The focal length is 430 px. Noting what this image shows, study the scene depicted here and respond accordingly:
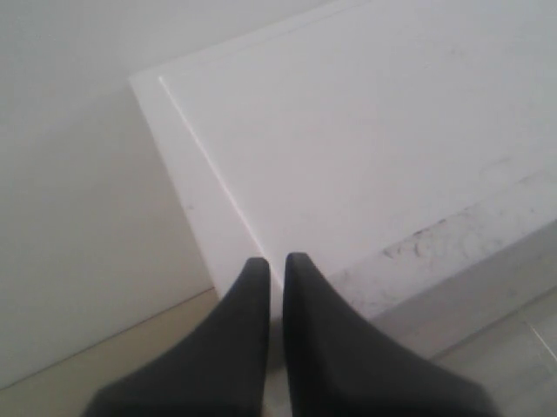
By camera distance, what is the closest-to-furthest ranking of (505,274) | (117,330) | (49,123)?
(505,274), (49,123), (117,330)

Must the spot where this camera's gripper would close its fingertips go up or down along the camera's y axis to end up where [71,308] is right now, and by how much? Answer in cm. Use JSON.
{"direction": "down", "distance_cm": 7.4}

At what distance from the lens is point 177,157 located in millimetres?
211

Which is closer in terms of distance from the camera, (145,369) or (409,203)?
(145,369)

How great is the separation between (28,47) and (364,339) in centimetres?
28.0

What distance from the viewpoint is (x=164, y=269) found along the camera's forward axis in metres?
0.401

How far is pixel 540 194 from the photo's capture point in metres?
0.148

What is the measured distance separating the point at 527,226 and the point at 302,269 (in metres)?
0.083

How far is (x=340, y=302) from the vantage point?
8.9 cm

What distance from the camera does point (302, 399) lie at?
0.075 metres

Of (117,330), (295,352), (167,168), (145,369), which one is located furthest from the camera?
(117,330)

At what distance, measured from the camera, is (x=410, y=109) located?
0.694 feet

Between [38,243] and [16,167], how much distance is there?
6.8 cm

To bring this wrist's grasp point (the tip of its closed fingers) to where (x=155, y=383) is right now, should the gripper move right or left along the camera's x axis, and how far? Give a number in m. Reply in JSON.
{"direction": "left", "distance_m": 0.017}

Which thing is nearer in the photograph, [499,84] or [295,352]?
[295,352]

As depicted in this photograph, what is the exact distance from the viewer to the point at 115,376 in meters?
0.379

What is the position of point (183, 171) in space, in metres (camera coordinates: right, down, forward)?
(-0.044, -0.008, 0.200)

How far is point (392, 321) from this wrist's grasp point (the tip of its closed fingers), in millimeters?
37

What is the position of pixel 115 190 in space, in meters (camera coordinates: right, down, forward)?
(-0.129, 0.001, 0.342)

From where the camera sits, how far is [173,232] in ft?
1.262

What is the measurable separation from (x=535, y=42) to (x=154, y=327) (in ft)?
1.240

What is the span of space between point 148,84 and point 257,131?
108 mm

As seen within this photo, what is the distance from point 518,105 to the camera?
19.6cm

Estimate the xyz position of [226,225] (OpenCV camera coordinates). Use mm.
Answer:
(-20, 14, 167)

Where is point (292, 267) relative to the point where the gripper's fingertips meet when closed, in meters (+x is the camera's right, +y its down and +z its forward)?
(0.002, -0.013, -0.014)

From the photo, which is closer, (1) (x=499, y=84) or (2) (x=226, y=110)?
(1) (x=499, y=84)

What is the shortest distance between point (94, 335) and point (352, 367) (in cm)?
40.4
